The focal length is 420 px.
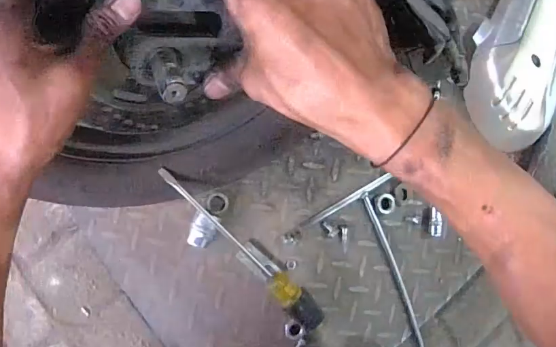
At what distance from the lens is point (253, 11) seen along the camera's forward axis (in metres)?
0.208

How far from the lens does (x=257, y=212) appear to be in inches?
21.15

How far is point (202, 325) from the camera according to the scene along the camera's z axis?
0.518 meters

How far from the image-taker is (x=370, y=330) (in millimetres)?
551

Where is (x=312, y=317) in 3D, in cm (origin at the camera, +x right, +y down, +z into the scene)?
(5.2, 18.0, 51.7)

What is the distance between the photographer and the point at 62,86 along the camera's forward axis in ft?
0.645

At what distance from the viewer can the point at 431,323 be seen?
56.7 cm

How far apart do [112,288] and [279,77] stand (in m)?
0.411

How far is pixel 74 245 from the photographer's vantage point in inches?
19.87

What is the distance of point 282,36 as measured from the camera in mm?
211

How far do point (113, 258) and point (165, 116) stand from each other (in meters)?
0.263

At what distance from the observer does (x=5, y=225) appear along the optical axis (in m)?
0.205

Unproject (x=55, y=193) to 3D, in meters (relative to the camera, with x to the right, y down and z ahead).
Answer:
(-0.225, 0.021, 0.384)

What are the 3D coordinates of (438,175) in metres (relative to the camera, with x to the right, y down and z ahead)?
(0.089, 0.001, 0.216)
